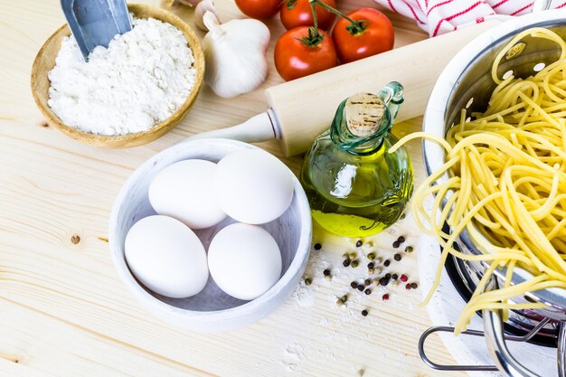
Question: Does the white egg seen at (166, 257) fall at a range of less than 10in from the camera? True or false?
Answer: false

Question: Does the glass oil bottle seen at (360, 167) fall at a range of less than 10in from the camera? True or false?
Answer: false

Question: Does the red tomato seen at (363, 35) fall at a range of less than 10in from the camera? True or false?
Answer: false

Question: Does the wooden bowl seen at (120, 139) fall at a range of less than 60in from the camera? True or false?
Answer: true

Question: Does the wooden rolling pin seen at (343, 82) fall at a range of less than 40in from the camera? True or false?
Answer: true

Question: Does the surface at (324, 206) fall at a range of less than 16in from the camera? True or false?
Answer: false

